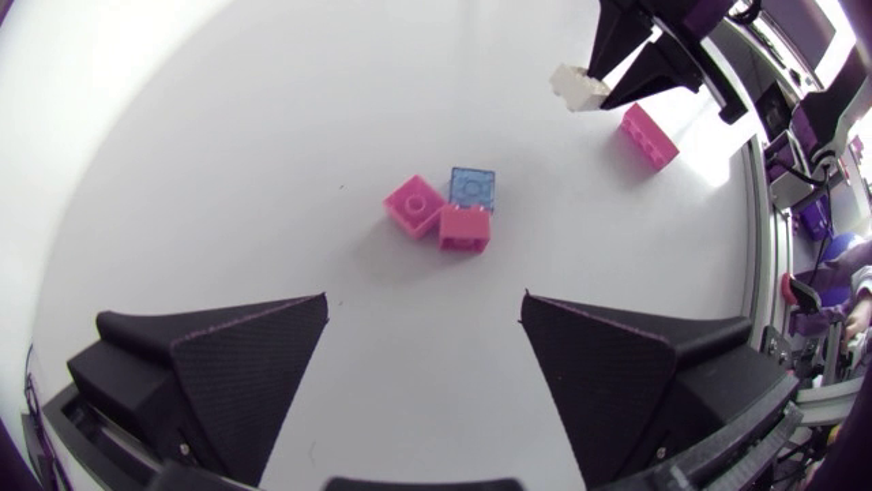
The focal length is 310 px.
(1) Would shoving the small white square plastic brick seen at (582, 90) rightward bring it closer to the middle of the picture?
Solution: no
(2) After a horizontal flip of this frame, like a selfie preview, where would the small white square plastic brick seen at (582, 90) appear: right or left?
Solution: left
